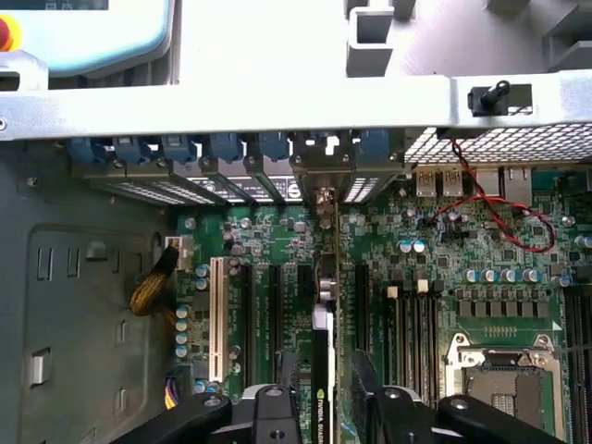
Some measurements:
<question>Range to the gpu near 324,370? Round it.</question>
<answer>The camera is 0.18 m from the gpu near 324,370.</answer>
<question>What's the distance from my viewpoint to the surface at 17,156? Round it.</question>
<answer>0.14 m, roughly.</answer>
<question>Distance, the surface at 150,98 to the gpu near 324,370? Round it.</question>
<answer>Approximately 0.14 m.</answer>
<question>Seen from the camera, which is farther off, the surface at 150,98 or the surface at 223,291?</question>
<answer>My answer is the surface at 223,291.</answer>
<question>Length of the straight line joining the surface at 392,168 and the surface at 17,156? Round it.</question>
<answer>Around 0.15 m.</answer>
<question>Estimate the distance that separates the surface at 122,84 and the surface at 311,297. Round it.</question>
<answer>Estimated: 0.23 m.</answer>
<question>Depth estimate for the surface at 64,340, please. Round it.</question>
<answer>0.16 m from the camera.</answer>
